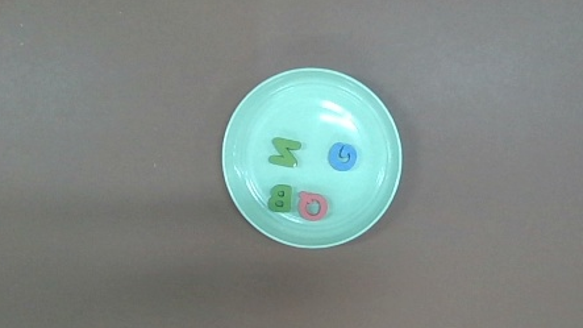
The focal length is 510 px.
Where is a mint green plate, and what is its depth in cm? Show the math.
Pixel: (312, 144)
Endpoints: (223, 158), (400, 158)
Size in pixels = 400 - 223 = 177 px
True size: about 19.6 cm
Depth = focal length * true size / size in pixels = 510 * 19.6 / 177 = 56.5 cm
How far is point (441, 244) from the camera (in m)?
0.598
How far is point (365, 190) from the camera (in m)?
0.584
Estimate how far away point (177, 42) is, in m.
0.567
